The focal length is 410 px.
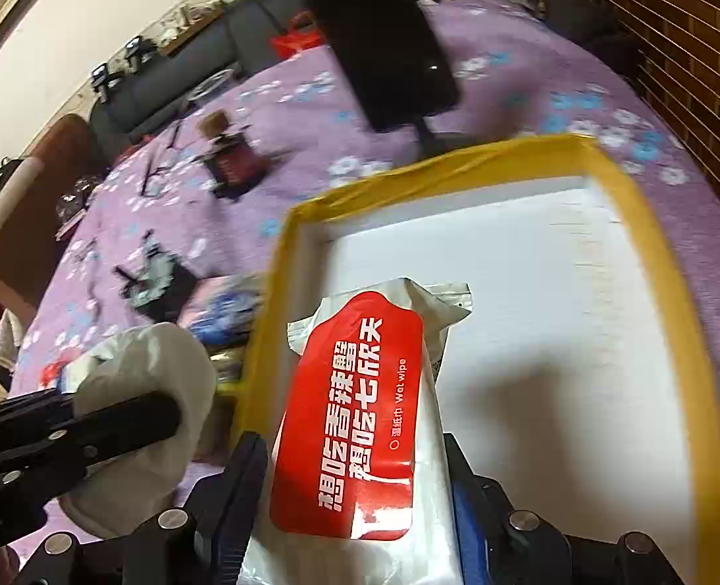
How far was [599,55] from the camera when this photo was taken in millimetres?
827

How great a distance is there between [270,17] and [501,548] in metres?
1.610

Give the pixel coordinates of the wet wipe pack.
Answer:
(350, 426)

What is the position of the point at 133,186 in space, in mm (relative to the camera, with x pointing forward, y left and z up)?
(646, 413, 206)

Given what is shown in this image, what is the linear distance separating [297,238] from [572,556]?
0.270 m

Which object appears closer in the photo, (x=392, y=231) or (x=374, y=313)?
(x=374, y=313)

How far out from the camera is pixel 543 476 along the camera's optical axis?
16.6 cm

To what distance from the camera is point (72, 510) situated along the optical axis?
106mm

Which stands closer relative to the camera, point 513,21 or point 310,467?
point 310,467

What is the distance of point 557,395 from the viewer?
185 millimetres

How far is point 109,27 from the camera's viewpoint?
1.279 m

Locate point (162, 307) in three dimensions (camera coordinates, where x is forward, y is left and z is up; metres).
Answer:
(0.313, 0.166, -0.010)

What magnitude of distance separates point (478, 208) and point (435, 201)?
0.031m

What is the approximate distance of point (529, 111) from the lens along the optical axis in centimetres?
30.6

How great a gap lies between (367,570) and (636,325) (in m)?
0.188

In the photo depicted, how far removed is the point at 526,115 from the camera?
0.306 meters

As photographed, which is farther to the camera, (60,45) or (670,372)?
(60,45)

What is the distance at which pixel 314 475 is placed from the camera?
0.321ft
